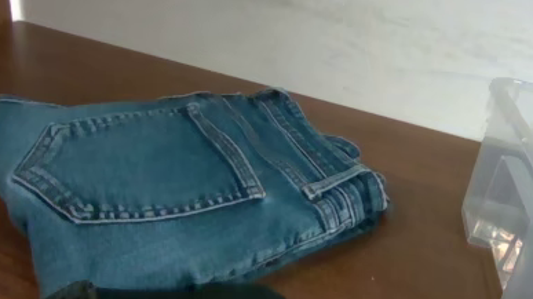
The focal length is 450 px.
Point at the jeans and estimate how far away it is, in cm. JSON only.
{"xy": [175, 192], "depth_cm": 31.1}
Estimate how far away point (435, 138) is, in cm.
60.6
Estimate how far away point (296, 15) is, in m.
0.60
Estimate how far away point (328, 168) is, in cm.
38.1
